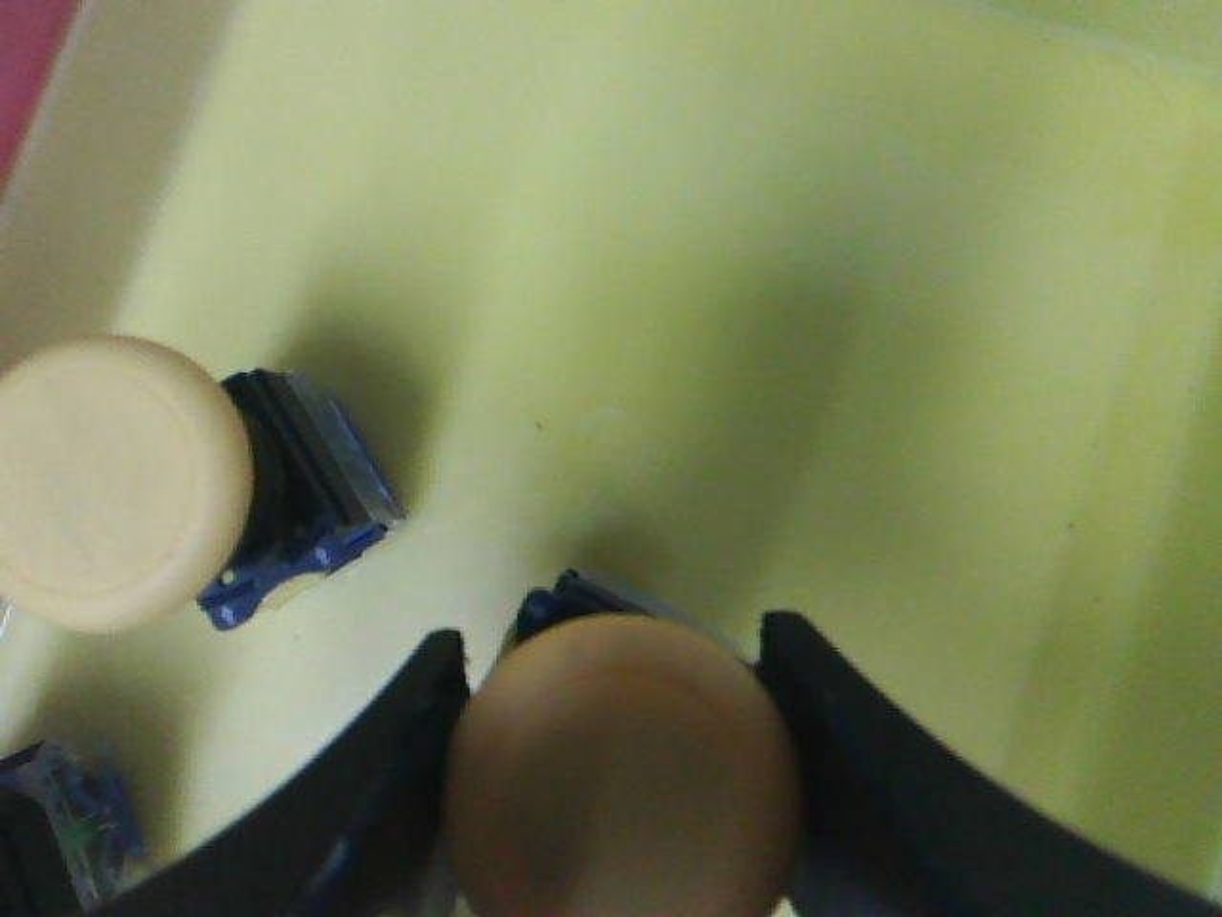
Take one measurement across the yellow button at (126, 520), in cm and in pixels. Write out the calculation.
Actual size ≈ 3.8 cm
Edge pixels: (126, 339), (126, 625)
Size in the image = 625 − 339 = 286 px
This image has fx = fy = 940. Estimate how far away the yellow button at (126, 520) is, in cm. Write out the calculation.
Distance from the camera = focal length × actual size ÷ size in the image = 940 × 3.8 ÷ 286 = 12.5 cm
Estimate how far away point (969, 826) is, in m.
0.069
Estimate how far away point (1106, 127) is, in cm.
19.4
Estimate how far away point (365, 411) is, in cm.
19.9
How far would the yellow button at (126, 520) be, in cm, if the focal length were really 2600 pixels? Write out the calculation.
Distance from the camera = focal length × actual size ÷ size in the image = 2600 × 3.8 ÷ 286 = 34.5 cm
